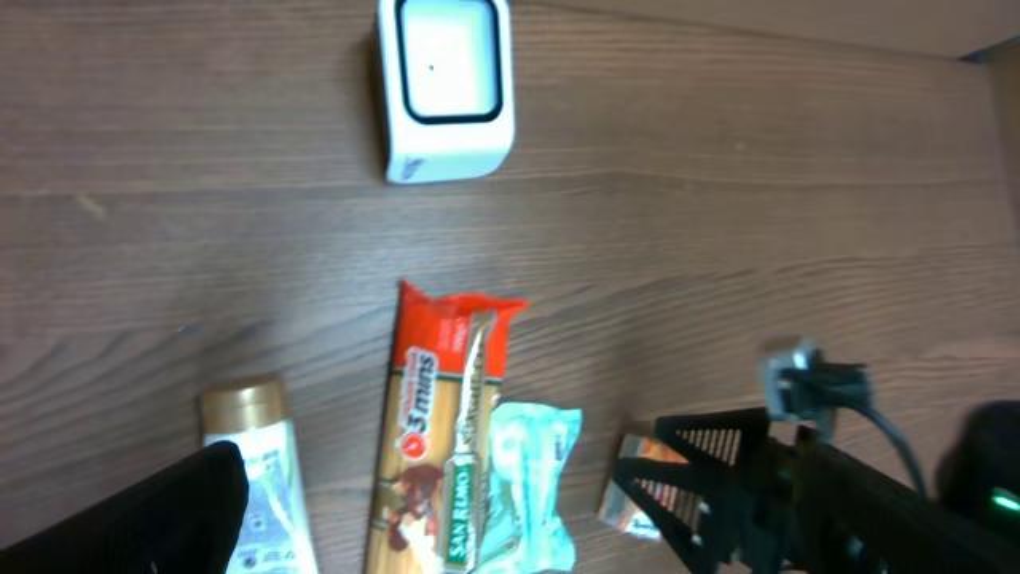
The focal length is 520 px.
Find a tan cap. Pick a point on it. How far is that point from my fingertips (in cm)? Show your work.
Where the fingertips would meet: at (507, 472), depth: about 9.5 cm
Tan cap: at (243, 404), depth: about 31.1 cm
Ahead = object depth - fingertip depth = 31.1 - 9.5 = 21.6 cm
Right of the fingertips: about -16.2 cm
Down from the fingertips: about 3.6 cm
Total distance = sqrt(ahead^2 + right^2 + down^2) = sqrt(21.6^2 + (-16.2)^2 + 3.6^2) = 27.2 cm
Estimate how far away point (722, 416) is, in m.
0.358
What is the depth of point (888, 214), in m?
0.619
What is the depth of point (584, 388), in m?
0.443
